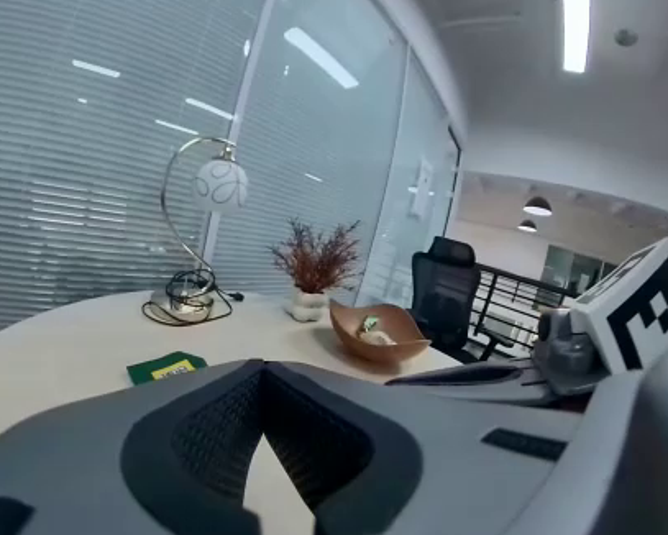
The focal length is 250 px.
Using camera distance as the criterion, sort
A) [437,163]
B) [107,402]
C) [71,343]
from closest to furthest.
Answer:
[107,402], [71,343], [437,163]

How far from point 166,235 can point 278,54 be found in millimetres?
750

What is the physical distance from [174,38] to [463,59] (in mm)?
3828

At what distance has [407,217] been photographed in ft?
6.738

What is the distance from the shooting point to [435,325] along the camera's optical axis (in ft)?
5.531

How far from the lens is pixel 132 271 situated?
545 millimetres

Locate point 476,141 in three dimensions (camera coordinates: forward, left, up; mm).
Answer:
(3313, -2162, 1725)

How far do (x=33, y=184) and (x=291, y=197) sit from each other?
840 millimetres

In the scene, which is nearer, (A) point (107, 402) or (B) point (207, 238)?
(A) point (107, 402)

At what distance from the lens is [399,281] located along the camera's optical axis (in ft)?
7.605

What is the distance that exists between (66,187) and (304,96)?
2.875ft

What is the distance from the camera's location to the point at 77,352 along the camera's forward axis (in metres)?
0.234

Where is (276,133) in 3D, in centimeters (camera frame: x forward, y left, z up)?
(79.0, 18.5, 47.8)

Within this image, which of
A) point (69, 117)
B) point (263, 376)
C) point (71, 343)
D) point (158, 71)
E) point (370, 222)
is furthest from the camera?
point (370, 222)

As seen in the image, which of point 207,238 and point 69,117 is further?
point 207,238

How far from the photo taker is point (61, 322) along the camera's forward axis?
25.9cm

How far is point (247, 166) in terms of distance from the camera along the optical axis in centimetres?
73.6

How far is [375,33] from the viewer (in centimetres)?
112.7

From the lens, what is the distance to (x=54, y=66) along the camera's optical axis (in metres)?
0.216

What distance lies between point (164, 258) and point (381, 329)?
0.644 m

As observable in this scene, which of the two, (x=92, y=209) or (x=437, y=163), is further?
(x=437, y=163)

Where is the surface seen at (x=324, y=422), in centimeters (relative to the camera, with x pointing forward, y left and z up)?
(7.7, 0.1, -5.1)

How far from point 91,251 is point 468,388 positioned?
75.8 centimetres
